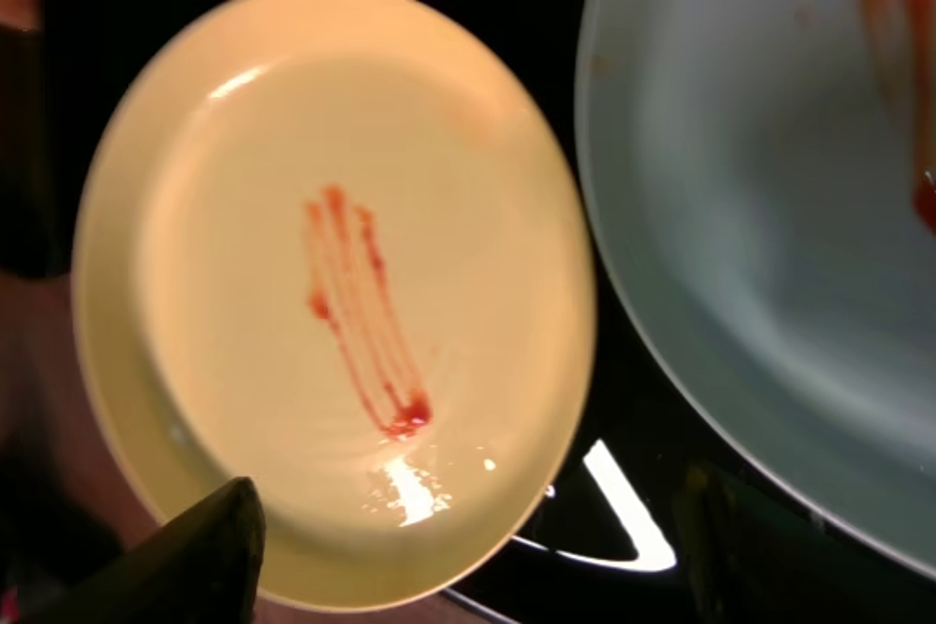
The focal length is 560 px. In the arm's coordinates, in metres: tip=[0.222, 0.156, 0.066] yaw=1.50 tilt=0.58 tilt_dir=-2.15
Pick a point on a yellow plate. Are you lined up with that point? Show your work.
Yellow plate: at (335, 312)
Going straight down, the gripper lands at: (567, 415)
Error right in the image: about -0.084 m
Error up in the image: about 0.019 m
Image right, in the arm's axes = (cos(yaw), sin(yaw)) = (cos(1.50), sin(1.50)) = (0.071, 0.997)
Image up, in the arm's axes = (-sin(yaw), cos(yaw)) = (-0.997, 0.071)
Move = error right * image right + error up * image up = -0.084 * (0.071, 0.997) + 0.019 * (-0.997, 0.071) = (-0.025, -0.082) m
Target = tip + move = (0.222, 0.156) + (-0.025, -0.082) = (0.197, 0.074) m
Distance to move = sqrt((-0.025)^2 + (-0.082)^2) = 0.086 m
Lined up (within 0.02 m)? 0.086 >= 0.02, so no
